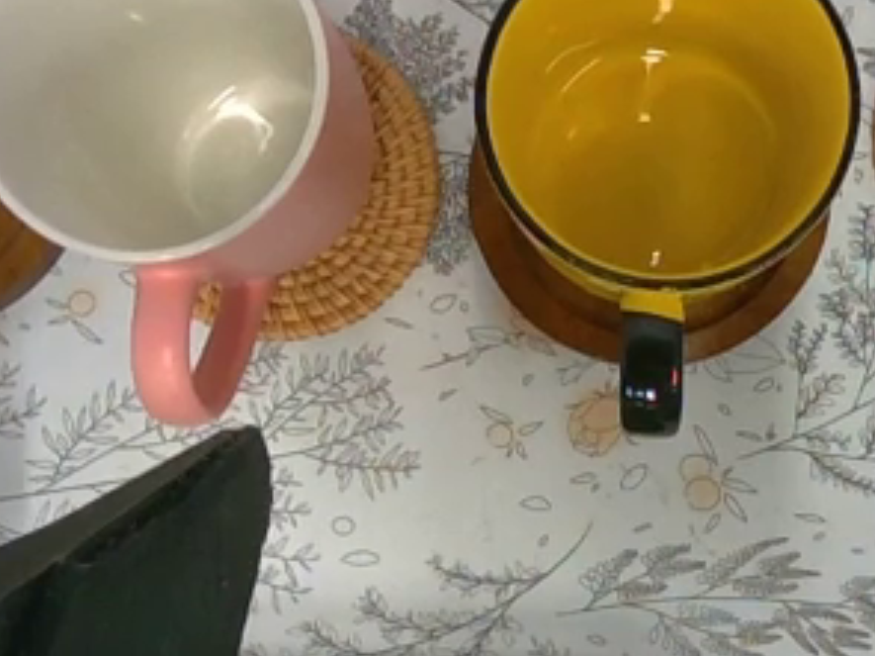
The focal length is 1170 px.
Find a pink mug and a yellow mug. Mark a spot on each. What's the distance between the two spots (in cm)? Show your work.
Pink mug: at (158, 90), depth ~ 32.6 cm
Yellow mug: at (665, 78), depth ~ 35.1 cm
Offset across the image ~ 14.5 cm
Depth offset = 35.1 - 32.6 = 2.5 cm
Total distance = sqrt(offset across the image**2 + depth offset**2) = sqrt(14.5**2 + 2.5**2) = 14.7 cm
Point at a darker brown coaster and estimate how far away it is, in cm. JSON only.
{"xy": [565, 313], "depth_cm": 34.8}
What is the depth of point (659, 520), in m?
0.35
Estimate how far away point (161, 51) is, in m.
0.31
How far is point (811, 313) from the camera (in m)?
0.36
